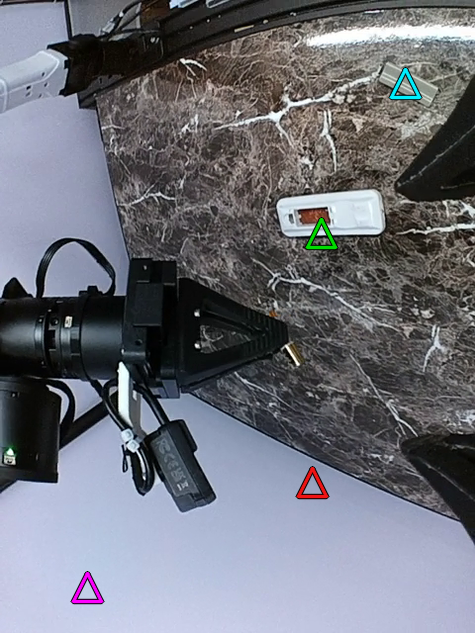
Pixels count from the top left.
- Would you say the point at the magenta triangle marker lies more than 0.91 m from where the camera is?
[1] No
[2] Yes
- 1
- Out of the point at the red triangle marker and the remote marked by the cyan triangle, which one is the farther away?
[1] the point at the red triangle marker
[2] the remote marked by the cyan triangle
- 1
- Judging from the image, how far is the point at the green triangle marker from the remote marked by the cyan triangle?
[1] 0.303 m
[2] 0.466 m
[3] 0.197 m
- 3
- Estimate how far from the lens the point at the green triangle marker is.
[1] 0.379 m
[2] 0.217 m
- 1
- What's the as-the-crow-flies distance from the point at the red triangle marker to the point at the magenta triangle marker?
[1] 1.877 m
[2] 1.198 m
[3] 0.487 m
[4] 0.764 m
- 3
